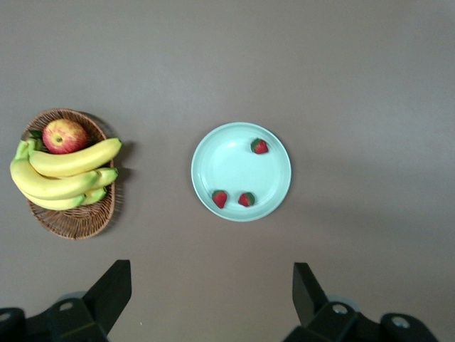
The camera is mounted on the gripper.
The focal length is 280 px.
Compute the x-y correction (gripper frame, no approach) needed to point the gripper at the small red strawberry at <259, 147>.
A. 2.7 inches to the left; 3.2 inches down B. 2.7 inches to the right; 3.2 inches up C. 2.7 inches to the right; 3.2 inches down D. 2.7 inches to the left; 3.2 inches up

B

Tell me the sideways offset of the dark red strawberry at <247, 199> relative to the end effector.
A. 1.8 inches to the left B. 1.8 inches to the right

B

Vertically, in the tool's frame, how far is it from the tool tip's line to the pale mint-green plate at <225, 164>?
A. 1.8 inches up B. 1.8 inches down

A

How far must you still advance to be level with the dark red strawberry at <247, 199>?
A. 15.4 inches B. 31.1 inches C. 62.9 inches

A

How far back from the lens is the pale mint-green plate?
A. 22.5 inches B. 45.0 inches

A

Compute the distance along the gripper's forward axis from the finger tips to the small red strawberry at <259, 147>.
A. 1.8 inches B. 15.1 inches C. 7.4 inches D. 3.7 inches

B

